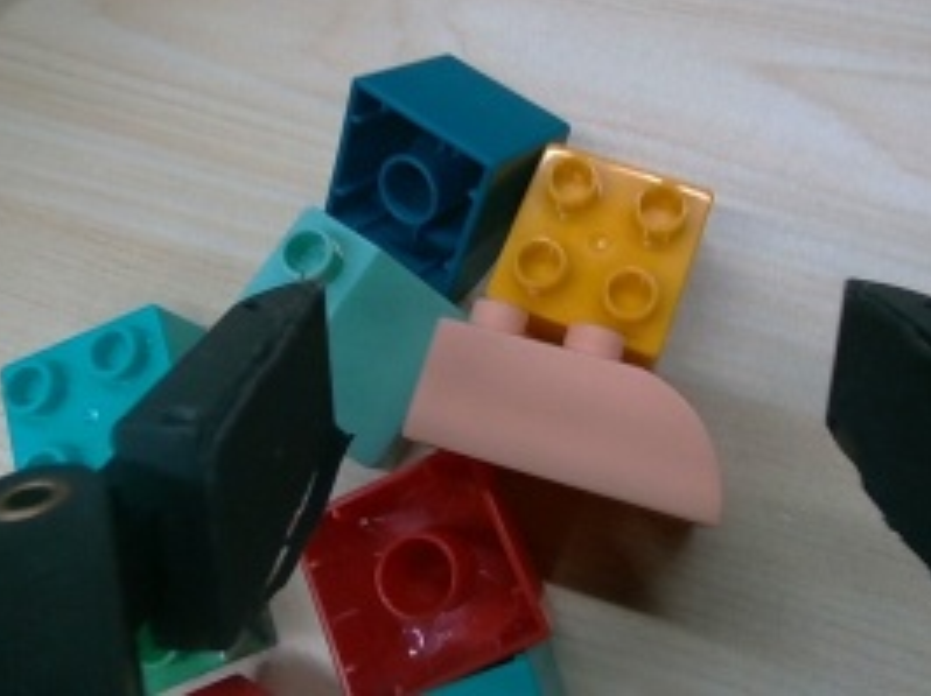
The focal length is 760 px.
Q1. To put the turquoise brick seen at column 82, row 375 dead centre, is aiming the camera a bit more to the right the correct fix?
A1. No.

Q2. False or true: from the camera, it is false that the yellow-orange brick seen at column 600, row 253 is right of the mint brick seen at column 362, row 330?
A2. False.

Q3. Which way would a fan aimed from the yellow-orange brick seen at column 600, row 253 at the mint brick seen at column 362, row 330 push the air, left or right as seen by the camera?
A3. Left.

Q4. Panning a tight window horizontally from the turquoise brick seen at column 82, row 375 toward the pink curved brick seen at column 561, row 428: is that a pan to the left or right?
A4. Right.

